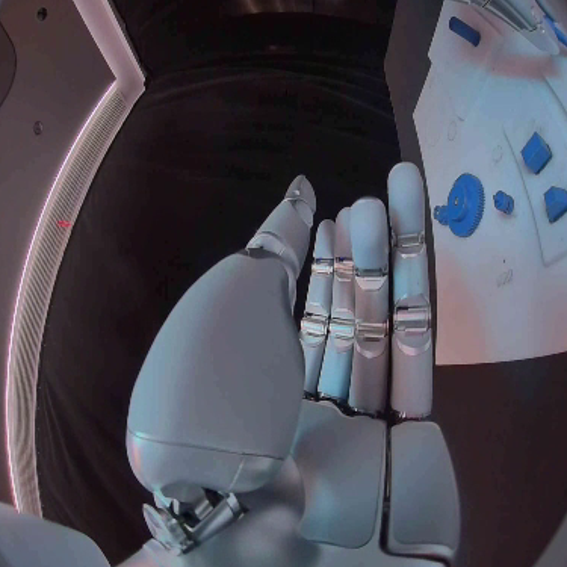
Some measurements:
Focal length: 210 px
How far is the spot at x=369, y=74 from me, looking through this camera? The spot at x=369, y=74 sits about 953 mm away.
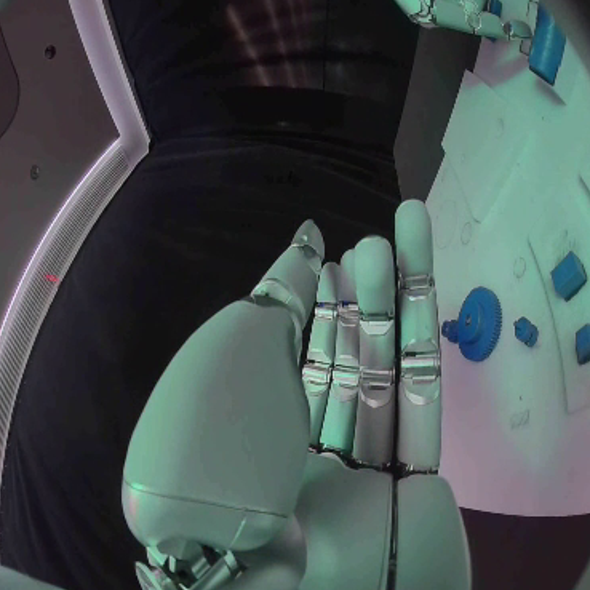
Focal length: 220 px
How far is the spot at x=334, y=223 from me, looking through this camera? The spot at x=334, y=223 sits about 931 mm away.
